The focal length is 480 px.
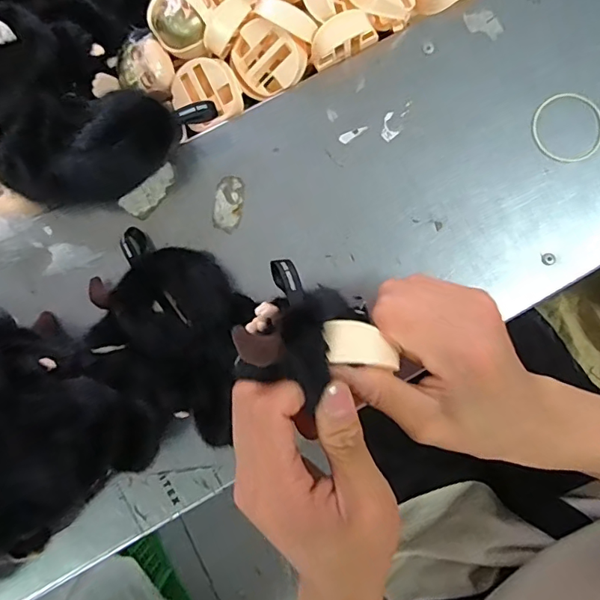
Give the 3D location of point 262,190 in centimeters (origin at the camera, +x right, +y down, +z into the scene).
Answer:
(-2.8, -8.6, 36.5)

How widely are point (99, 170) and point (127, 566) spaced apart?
0.559m

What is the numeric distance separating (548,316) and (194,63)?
627 mm

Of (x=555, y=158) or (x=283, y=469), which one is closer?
(x=283, y=469)

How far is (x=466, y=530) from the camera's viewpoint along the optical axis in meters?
0.434

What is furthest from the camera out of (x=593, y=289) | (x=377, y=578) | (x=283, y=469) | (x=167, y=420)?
(x=593, y=289)

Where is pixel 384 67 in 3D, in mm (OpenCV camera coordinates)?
(68, -187, 366)

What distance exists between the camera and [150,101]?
0.337 meters

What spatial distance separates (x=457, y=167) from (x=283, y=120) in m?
0.140

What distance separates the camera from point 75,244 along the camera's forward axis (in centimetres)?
37.3

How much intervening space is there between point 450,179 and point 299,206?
11.7 cm

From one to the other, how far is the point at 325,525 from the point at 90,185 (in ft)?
0.889

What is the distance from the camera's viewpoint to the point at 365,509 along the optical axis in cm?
24.0

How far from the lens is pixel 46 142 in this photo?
35.0cm

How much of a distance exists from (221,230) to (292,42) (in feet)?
0.498

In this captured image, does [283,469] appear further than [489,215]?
No

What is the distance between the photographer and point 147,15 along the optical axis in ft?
1.203

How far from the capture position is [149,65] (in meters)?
0.374

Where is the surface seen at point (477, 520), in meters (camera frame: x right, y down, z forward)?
(0.156, 0.188, 0.435)

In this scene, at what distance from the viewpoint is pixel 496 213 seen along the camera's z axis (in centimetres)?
35.4

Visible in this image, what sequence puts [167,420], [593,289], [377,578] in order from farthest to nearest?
1. [593,289]
2. [167,420]
3. [377,578]

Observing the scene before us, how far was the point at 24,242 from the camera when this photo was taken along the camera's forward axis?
0.372 metres

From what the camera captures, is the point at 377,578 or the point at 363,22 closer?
the point at 377,578
